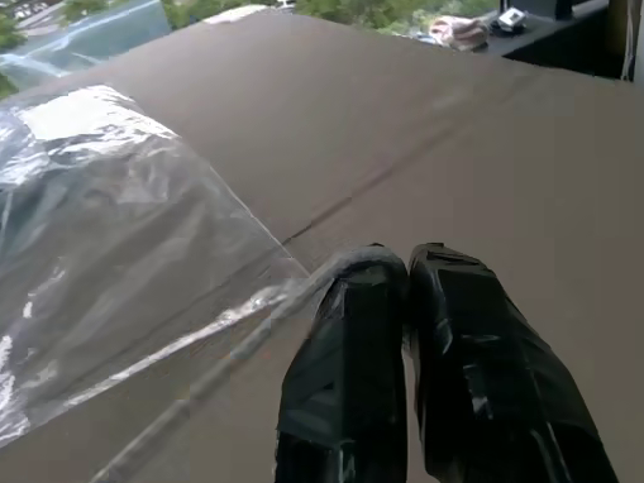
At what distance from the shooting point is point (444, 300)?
0.073 meters

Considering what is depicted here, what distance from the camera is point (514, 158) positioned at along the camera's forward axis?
30.0cm

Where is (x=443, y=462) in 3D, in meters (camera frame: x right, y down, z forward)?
(0.016, 0.030, 0.068)

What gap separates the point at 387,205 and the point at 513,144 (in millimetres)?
96

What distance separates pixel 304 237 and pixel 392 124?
0.139m

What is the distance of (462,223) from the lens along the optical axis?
0.265 metres

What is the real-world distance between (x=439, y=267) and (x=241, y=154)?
0.318 m

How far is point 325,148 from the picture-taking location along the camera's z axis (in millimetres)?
365

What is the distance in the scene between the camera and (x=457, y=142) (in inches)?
13.03

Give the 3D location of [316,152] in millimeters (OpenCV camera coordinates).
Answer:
(-3, -65, 362)

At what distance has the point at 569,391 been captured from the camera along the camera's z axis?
0.064m

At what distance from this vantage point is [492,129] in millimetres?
334

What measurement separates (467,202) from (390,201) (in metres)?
0.045

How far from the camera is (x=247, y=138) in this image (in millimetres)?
408

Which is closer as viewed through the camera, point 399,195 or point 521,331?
point 521,331

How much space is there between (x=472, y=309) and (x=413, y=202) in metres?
0.222

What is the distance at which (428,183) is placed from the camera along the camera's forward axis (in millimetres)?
301

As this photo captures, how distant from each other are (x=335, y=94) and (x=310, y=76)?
2.87 inches

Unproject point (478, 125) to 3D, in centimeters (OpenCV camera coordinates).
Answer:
(11.0, -8.2, 34.3)
